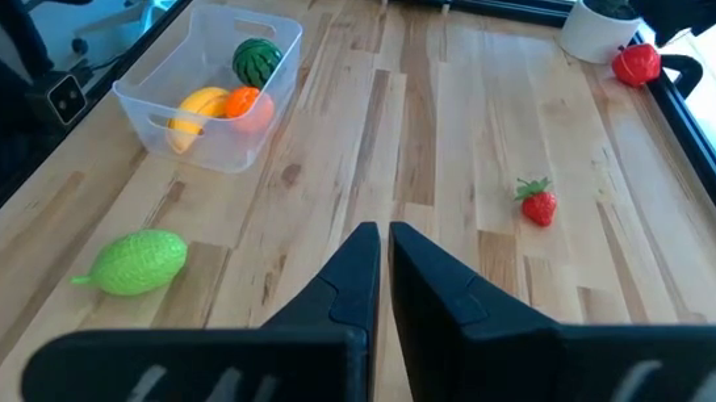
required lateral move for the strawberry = Right.
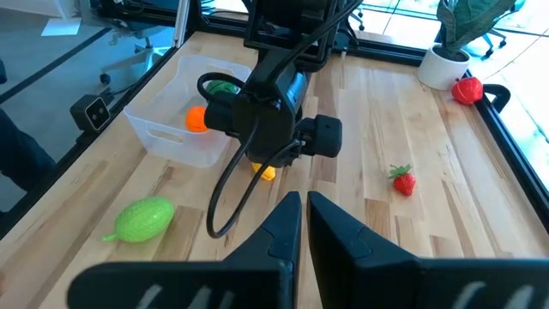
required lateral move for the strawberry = Right.
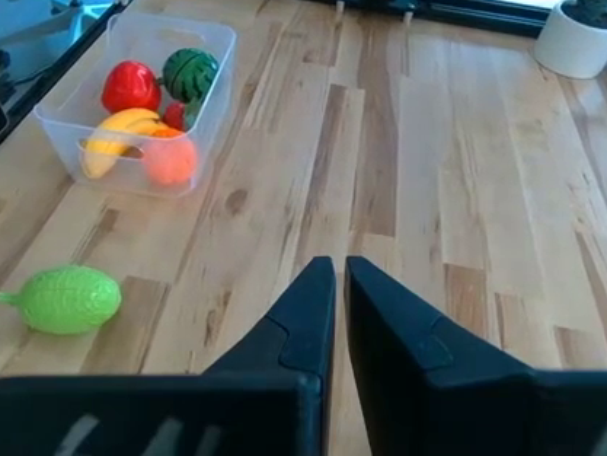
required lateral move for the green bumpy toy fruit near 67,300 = Left.
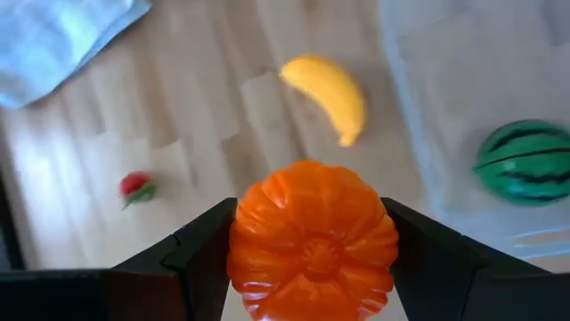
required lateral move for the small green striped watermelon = Right.
